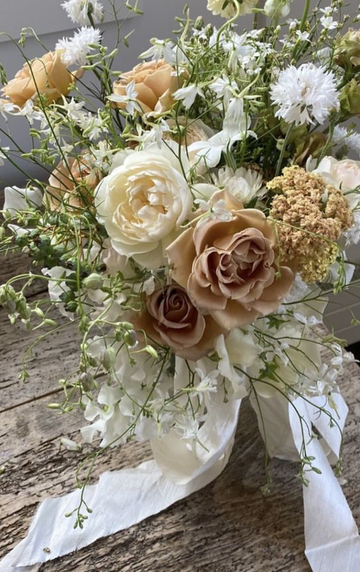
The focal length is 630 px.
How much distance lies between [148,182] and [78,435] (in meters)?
0.38

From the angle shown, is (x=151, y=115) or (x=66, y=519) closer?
(x=151, y=115)

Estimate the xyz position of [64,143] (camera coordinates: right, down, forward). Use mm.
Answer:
(-106, -130, 565)

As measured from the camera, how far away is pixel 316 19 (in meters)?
0.57

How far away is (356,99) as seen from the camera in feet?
1.65

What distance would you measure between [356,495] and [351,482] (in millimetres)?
15

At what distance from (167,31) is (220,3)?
1.78 ft

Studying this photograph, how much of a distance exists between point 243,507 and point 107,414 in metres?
0.22

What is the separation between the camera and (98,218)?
480 mm

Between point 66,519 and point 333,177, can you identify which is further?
point 66,519

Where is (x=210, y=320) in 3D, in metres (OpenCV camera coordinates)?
(0.02, 0.03, 0.50)

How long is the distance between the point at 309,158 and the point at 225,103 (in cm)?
8

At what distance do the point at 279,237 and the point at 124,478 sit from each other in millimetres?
365

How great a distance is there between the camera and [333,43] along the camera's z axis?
522mm

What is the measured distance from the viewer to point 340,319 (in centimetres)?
169

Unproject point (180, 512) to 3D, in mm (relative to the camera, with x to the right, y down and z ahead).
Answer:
(1, 237, 668)

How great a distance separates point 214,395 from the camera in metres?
0.58

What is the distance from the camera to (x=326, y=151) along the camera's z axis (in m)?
0.52

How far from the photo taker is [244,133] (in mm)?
468

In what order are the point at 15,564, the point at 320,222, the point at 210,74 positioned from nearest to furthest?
the point at 320,222, the point at 210,74, the point at 15,564

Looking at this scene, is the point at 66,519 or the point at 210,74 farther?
the point at 66,519

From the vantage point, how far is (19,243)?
0.47 metres

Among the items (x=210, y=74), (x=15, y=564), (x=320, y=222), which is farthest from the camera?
(x=15, y=564)
